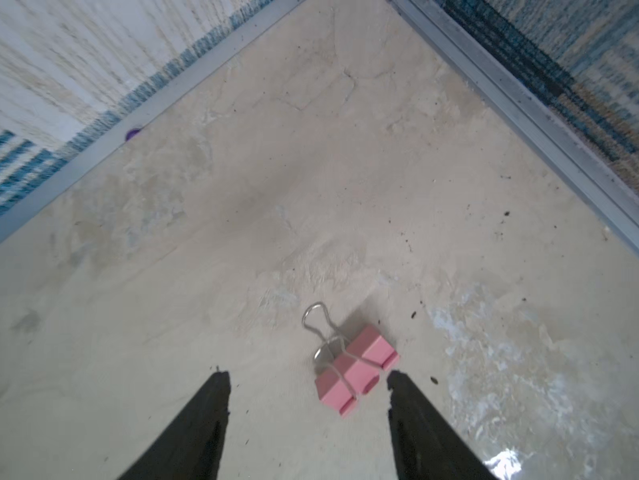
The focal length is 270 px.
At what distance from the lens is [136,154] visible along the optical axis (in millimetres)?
218

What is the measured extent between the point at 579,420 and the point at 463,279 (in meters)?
0.099

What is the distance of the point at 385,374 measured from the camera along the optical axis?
18.0 cm

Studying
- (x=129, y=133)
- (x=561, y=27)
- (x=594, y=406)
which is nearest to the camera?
(x=594, y=406)

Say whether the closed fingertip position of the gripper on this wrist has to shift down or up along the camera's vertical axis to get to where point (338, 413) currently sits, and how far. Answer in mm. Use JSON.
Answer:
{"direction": "down", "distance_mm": 56}

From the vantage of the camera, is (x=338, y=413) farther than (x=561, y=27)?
No

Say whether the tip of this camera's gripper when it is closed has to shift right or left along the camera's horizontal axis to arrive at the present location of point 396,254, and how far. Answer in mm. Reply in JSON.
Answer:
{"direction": "right", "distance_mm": 57}

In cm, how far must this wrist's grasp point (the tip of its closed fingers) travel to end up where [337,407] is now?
8.9

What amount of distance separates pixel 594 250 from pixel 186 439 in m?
0.248

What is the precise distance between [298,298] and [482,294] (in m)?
0.124

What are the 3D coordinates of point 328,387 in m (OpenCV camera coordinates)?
(0.005, 0.082, 0.163)

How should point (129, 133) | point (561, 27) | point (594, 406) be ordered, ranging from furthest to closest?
point (129, 133)
point (561, 27)
point (594, 406)

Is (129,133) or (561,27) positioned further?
(129,133)

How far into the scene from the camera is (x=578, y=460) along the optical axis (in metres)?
0.167

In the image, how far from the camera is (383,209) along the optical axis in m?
0.197

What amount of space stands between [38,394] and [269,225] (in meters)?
0.208

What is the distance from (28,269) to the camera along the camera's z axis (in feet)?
0.687

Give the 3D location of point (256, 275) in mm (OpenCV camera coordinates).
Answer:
(-46, 24, 195)

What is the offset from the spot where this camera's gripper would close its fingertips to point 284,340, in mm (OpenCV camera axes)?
(-22, 15, 91)

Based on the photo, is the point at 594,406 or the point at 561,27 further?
the point at 561,27

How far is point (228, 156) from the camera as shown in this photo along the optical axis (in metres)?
0.212

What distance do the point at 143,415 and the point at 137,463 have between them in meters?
0.166

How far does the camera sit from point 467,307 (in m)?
0.183

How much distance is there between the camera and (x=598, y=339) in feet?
0.577

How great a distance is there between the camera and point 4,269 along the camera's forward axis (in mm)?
211

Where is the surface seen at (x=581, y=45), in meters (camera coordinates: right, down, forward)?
(0.184, -0.127, 0.195)

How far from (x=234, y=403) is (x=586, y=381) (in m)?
0.223
